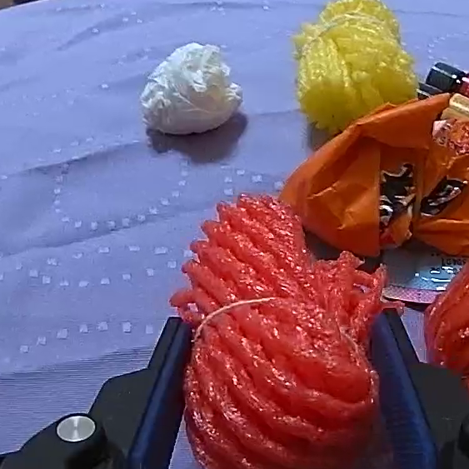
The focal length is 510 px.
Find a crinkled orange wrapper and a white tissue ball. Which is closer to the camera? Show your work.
Crinkled orange wrapper: at (409, 172), depth ≈ 16.9 cm
White tissue ball: at (187, 96), depth ≈ 20.7 cm
Comparison: 16.9 < 20.7
Closer: crinkled orange wrapper
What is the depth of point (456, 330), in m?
0.13
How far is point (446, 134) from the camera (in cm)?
17.4
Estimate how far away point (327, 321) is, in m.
0.10
